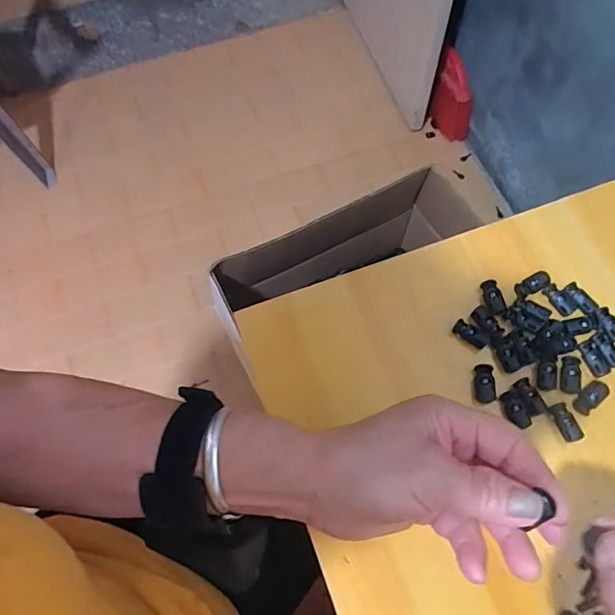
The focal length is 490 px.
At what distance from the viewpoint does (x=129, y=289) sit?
101.8 centimetres

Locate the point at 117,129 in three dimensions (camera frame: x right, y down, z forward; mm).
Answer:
(-465, -435, 1198)

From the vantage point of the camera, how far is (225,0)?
1.321m

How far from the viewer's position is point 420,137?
1139mm

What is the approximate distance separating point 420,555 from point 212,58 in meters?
1.295

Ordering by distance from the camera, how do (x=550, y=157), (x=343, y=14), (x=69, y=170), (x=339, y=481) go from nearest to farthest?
(x=339, y=481), (x=550, y=157), (x=69, y=170), (x=343, y=14)

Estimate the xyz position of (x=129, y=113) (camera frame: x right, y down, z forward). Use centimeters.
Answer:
(-44.3, -48.3, 121.8)

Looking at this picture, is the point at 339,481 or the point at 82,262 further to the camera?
the point at 82,262

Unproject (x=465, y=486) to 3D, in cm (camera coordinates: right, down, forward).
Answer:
(7.1, 8.0, 21.9)

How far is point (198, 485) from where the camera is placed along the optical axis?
0.253 metres

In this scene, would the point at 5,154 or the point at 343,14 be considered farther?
the point at 343,14

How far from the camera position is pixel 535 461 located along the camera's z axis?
0.243 meters

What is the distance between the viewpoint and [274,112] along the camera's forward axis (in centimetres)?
120.9

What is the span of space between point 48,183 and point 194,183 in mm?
337

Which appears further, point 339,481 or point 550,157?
point 550,157

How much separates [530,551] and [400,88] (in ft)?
3.648

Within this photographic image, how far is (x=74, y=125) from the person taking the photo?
3.990 ft

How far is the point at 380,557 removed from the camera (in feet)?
1.060

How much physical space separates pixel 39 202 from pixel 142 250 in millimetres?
279

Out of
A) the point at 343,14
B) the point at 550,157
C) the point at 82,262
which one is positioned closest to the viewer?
the point at 550,157

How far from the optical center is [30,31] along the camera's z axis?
1.266 metres

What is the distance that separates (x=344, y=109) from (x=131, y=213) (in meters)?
0.573

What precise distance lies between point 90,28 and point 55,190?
55.5 cm
